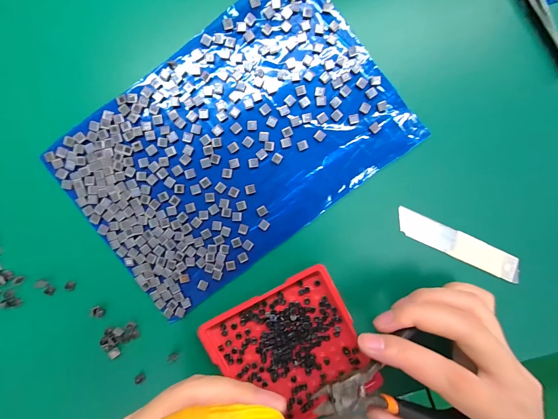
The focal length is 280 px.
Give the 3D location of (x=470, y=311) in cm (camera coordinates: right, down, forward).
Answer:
(10.9, 5.8, 15.9)

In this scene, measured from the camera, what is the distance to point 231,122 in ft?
0.64

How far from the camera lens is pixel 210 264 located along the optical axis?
0.20 metres

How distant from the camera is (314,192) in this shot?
20.1 cm

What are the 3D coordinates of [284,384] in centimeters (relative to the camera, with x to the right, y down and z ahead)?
(0.4, 12.8, 20.4)

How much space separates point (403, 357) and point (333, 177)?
0.12 m

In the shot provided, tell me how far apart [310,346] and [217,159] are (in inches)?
5.94

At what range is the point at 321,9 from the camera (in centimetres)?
19.4

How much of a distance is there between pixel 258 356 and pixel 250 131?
16.3 cm

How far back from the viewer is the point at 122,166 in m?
0.19

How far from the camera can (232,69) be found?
0.20 m

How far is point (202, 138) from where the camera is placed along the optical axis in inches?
7.67

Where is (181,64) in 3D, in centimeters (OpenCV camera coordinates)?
(-6.7, -10.0, 19.2)

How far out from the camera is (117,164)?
194 mm

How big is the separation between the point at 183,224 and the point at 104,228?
55mm

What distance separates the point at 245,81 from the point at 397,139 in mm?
115

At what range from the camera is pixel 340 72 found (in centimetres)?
19.6

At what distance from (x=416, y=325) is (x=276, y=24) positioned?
0.693ft
